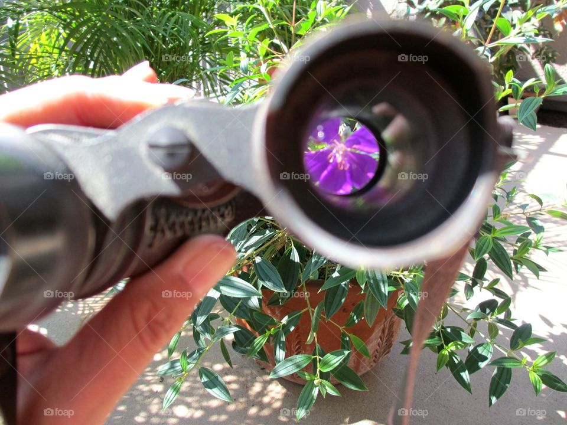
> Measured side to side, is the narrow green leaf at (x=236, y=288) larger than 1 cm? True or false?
true
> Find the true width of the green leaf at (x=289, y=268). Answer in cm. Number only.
3.3
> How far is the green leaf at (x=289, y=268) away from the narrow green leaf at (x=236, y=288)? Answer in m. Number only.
0.104
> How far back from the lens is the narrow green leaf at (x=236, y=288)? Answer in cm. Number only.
96.7
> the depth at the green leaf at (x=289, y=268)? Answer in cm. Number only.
103.4
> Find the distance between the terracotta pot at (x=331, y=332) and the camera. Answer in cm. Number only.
118.0
